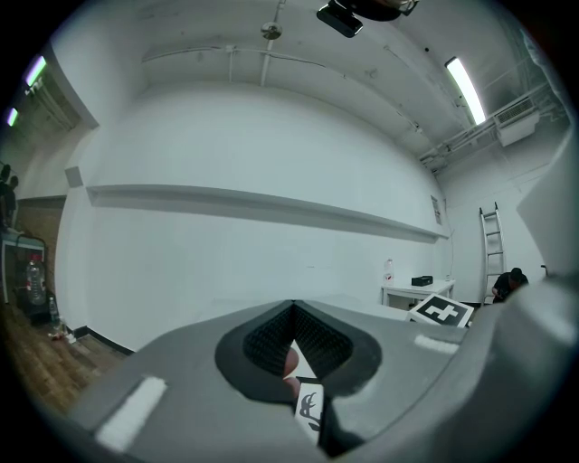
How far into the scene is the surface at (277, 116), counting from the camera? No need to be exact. Approximately 1077 millimetres.
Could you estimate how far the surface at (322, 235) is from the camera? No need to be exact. Approximately 1126 millimetres.
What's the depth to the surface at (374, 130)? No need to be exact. Approximately 1523 millimetres.
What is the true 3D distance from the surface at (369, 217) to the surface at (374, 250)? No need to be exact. Approximately 347 millimetres.
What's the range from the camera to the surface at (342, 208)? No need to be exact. Approximately 1067 millimetres.
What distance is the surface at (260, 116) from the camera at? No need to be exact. Approximately 1024 millimetres.
